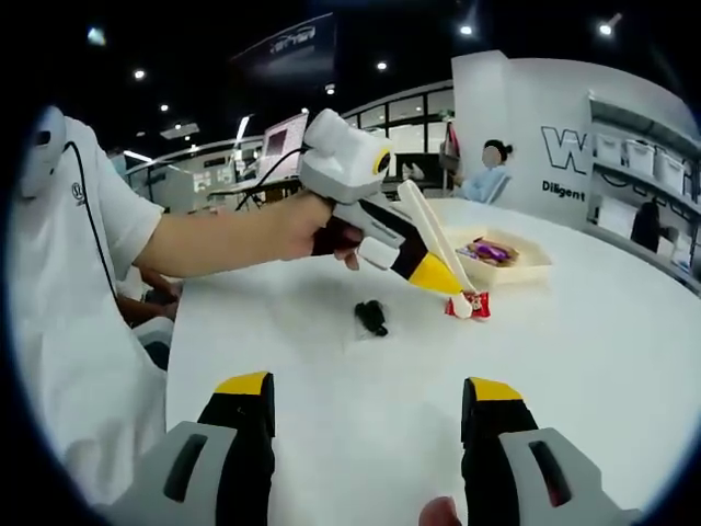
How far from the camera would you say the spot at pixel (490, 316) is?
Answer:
20.2cm.
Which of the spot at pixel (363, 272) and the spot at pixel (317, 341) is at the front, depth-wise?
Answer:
The spot at pixel (317, 341).
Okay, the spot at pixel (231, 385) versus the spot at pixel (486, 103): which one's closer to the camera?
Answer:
The spot at pixel (231, 385).
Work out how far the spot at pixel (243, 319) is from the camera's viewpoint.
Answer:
21.3cm.
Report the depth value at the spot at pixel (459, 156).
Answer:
230.7cm.
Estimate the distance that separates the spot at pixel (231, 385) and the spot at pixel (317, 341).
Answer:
10.7cm.
